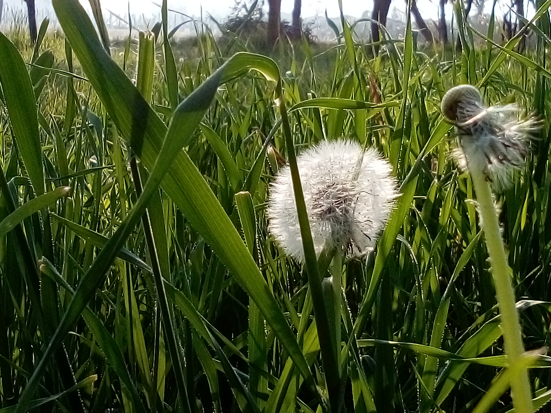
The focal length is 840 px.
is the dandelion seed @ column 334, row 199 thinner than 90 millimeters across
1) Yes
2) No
1) Yes
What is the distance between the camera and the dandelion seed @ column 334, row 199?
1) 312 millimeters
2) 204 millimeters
1) 312 millimeters
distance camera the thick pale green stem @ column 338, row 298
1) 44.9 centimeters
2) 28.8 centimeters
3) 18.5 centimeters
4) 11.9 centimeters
2) 28.8 centimeters
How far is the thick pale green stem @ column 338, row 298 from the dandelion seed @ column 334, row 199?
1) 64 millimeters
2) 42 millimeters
2) 42 millimeters
